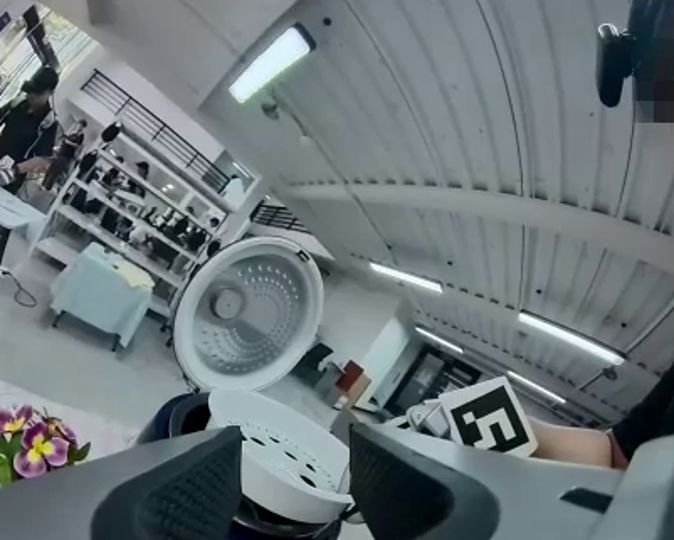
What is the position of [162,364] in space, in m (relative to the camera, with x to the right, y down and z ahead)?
(-1.659, 0.889, 1.963)

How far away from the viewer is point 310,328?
18.52 inches

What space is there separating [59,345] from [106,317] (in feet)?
1.401

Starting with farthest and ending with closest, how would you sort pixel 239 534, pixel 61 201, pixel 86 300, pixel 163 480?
pixel 61 201
pixel 86 300
pixel 239 534
pixel 163 480

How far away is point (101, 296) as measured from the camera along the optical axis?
55.27 inches

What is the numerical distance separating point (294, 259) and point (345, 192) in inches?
115.20

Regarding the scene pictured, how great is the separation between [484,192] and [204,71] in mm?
2994

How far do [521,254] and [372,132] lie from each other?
6.141 feet

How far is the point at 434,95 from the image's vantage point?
5.304 feet

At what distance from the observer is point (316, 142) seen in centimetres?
274.1

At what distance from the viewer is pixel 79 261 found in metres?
1.261

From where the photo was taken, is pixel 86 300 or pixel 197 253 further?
pixel 197 253

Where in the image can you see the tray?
(283,471)

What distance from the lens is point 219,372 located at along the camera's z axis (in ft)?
1.123

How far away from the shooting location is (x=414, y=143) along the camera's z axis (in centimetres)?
211.7

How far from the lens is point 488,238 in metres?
2.524

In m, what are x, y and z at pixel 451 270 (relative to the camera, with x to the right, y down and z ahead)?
(1.573, -0.019, 3.458)

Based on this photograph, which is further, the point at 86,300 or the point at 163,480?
the point at 86,300
